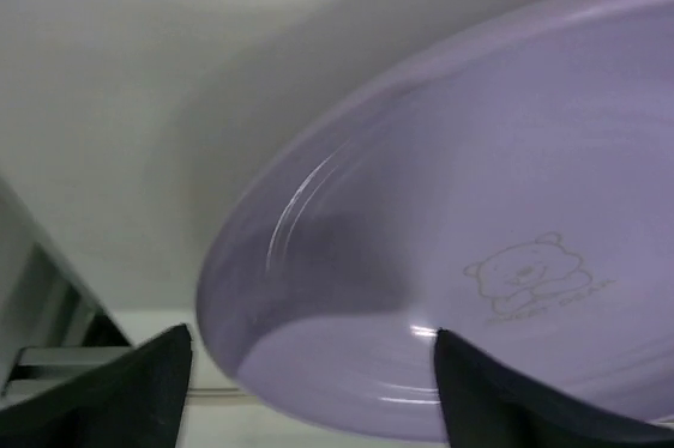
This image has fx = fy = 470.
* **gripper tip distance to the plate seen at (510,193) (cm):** 7.2
